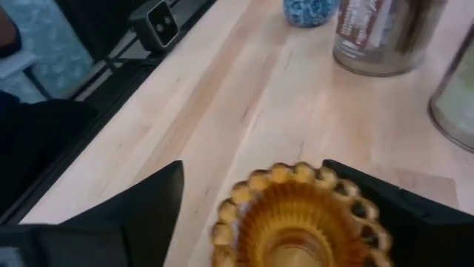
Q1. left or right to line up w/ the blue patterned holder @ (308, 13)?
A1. Right.

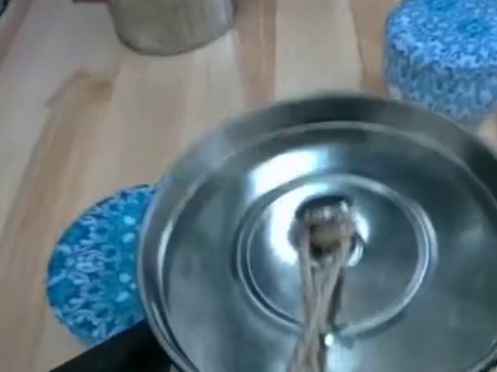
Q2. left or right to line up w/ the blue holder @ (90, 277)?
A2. Left.

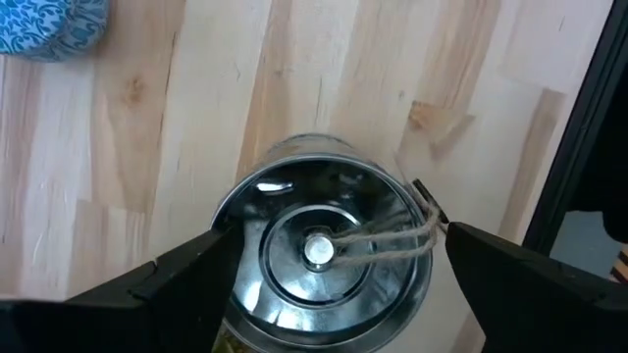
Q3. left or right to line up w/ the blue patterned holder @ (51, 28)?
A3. Left.

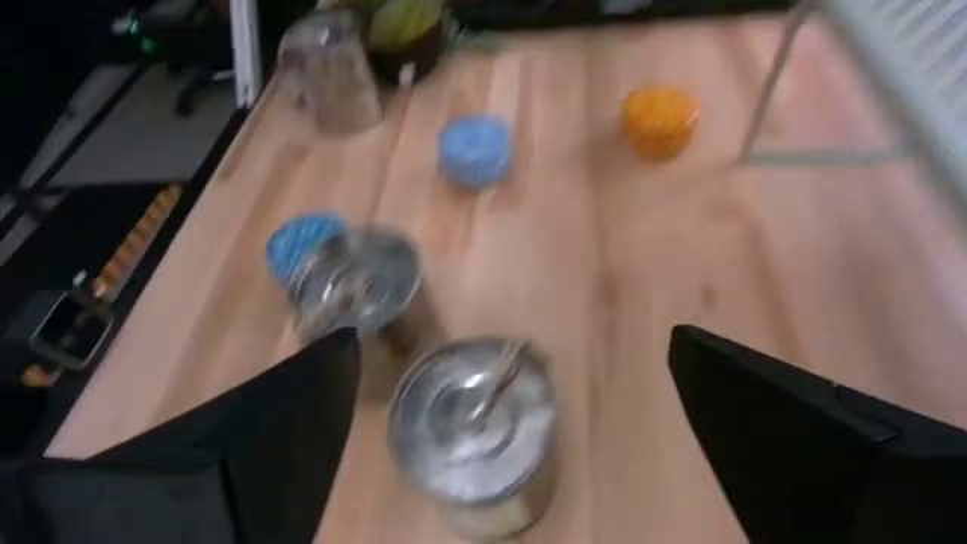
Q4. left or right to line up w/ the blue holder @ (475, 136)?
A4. Left.

